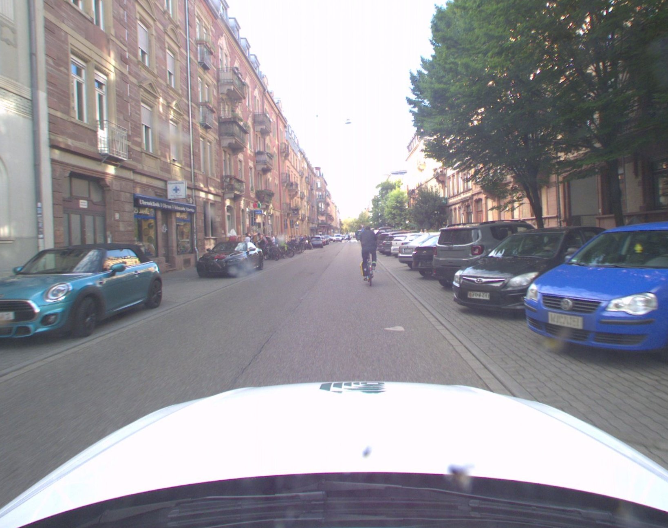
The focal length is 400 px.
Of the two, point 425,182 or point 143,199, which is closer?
point 143,199

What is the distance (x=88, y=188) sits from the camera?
1278 cm

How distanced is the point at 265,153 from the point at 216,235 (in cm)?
1341

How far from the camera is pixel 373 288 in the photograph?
37.3 feet

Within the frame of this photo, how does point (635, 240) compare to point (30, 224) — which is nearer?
point (635, 240)

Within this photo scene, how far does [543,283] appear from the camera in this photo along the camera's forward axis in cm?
499

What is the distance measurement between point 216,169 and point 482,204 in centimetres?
2387

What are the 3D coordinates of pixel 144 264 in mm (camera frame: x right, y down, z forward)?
(-4124, -30, 8728)

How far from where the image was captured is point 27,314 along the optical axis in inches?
228

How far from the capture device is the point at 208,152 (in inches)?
894

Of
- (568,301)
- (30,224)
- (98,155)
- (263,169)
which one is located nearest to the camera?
(568,301)

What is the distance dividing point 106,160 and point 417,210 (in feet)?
124

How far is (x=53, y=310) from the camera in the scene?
5.90 m

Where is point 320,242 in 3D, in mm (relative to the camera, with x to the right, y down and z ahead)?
(-1777, -2794, 49521)

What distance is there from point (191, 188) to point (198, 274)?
5556 millimetres

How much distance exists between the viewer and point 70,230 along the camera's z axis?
11.9 meters

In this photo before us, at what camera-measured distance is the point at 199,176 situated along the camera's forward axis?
21.3 meters

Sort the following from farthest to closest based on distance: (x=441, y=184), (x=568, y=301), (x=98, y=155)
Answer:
(x=441, y=184), (x=98, y=155), (x=568, y=301)

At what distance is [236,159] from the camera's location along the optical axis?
93.8 feet

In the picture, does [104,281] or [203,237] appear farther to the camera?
[203,237]

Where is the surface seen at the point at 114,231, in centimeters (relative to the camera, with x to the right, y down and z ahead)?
(-754, -115, 1375)

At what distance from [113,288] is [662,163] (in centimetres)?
1887

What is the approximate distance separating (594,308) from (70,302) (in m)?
6.97
